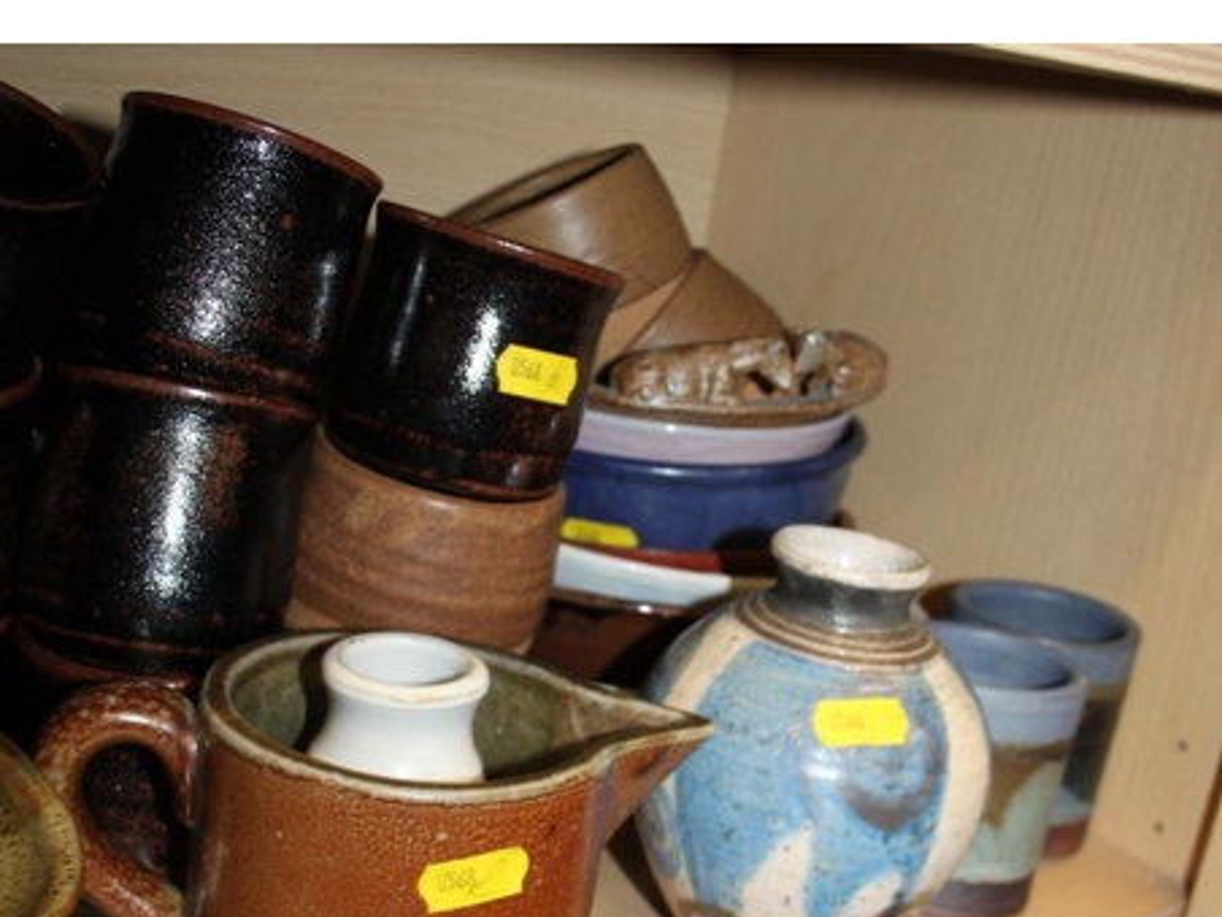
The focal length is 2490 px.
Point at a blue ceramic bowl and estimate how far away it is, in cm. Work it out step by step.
Location: (704, 499)
Opposite edges: (566, 509), (844, 485)
Size in pixels = √((844 − 566)² + (509 − 485)²) = 279 px
Real size ≈ 9.7 cm
Depth = focal length × real size ÷ size in pixels = 2490 × 9.7 ÷ 279 = 86.6 cm
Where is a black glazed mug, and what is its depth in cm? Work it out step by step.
Location: (220, 252)
Opposite edges: (187, 382), (255, 120)
Size in pixels = √((255 − 187)² + (382 − 120)²) = 271 px
Real size ≈ 7.7 cm
Depth = focal length × real size ÷ size in pixels = 2490 × 7.7 ÷ 271 = 70.7 cm
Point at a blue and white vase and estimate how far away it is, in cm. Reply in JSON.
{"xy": [817, 764], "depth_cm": 75.8}
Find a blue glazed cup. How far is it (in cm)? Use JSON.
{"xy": [1017, 764], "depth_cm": 84.0}
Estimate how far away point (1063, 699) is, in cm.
83.8
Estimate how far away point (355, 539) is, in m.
0.765
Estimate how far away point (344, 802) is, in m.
0.661
